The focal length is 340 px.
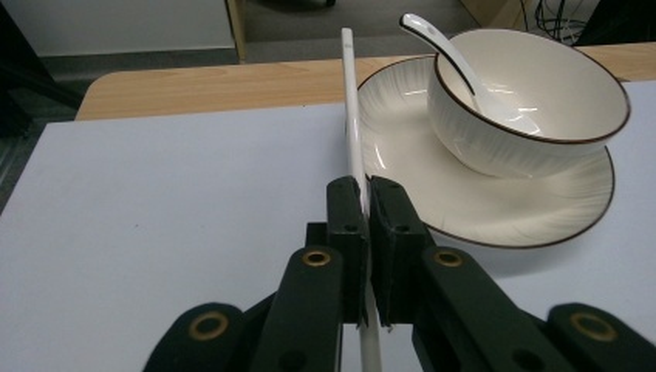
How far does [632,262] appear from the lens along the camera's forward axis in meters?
0.211

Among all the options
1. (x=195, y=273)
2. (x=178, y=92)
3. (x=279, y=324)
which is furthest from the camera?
(x=178, y=92)

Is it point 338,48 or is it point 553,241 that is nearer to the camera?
point 553,241

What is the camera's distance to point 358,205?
0.093m

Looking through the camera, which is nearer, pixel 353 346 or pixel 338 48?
pixel 353 346

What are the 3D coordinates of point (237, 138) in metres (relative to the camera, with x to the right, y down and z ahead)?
(-0.070, -0.037, 0.264)

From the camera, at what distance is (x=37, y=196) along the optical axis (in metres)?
0.224

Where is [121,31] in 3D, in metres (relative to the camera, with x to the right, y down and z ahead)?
(-0.758, -0.567, 1.227)

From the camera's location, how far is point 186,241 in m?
0.209

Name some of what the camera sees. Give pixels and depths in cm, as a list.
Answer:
- plate (542,210): 22.0 cm
- bowl (534,109): 24.0 cm
- smooth white chopstick (353,117): 15.7 cm

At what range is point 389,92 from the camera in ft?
0.891

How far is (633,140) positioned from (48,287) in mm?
434

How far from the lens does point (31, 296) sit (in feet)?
0.606

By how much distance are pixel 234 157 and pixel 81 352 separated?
0.478ft

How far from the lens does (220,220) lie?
0.716ft

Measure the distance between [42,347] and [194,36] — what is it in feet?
4.424

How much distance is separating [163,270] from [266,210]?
0.071 meters

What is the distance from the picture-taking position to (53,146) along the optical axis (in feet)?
0.825
